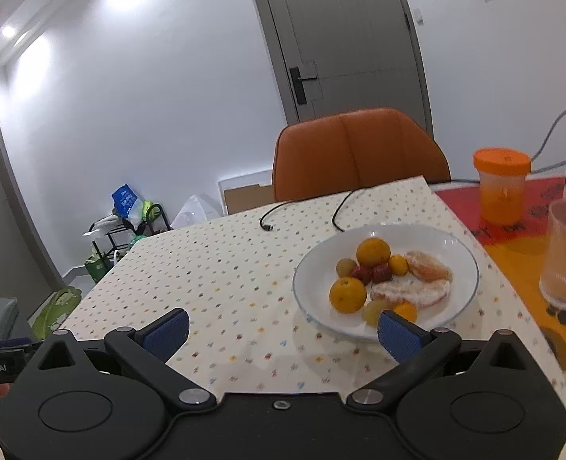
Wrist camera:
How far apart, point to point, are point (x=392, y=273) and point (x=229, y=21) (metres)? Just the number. 1.767
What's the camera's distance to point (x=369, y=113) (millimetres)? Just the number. 750
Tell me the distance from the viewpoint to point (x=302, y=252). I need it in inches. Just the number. 17.7
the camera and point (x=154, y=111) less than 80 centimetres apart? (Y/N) N
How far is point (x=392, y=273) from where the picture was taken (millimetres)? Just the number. 336
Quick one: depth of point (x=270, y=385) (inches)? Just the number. 9.8
